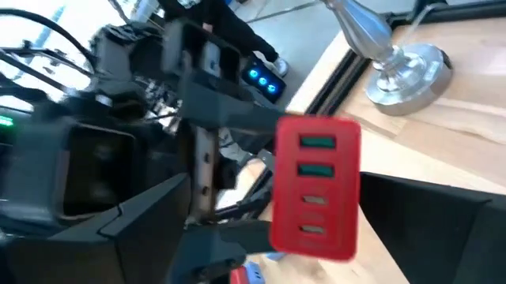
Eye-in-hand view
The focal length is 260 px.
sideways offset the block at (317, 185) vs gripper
right by 0.5 inches

